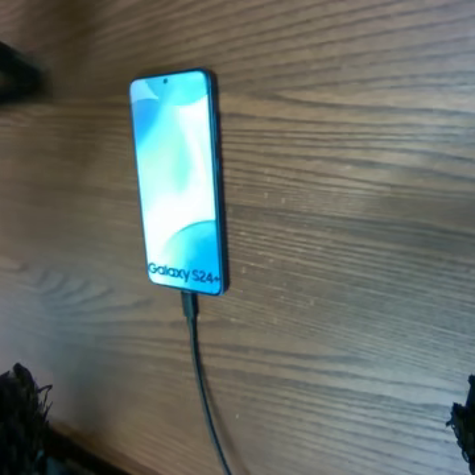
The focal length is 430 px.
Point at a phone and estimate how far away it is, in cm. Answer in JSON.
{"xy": [174, 100], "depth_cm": 29.4}
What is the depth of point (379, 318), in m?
0.262
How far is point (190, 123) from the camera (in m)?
0.291
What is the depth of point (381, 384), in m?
0.270
